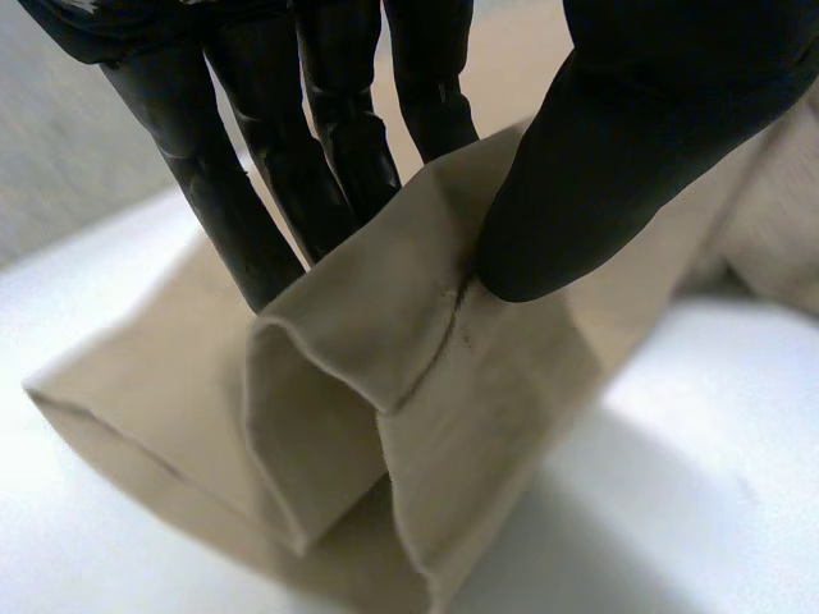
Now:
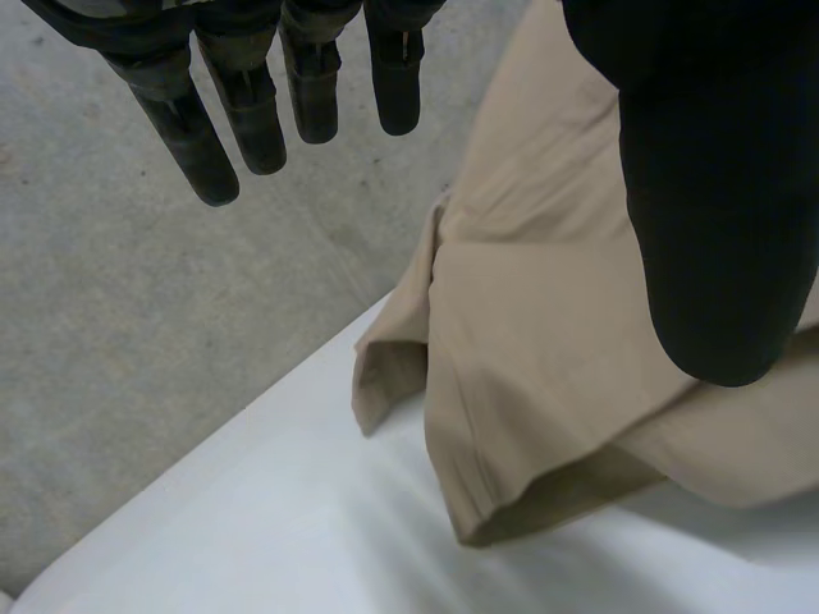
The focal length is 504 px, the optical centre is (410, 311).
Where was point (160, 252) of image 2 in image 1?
out of view
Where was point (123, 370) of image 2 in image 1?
out of view
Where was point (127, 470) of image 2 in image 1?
out of view
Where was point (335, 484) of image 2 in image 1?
[185, 322]
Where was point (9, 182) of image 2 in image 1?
out of view
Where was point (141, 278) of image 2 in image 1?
out of view
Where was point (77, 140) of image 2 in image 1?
out of view
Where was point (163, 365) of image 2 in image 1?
out of view
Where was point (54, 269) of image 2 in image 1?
out of view
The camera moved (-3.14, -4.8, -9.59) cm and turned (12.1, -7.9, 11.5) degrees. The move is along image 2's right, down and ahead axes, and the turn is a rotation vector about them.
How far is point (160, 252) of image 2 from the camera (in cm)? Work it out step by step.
In image 1: out of view, so can't triangulate
Depth: about 62.6 cm
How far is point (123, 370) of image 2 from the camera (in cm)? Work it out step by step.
In image 1: out of view, so can't triangulate
Depth: about 62.3 cm
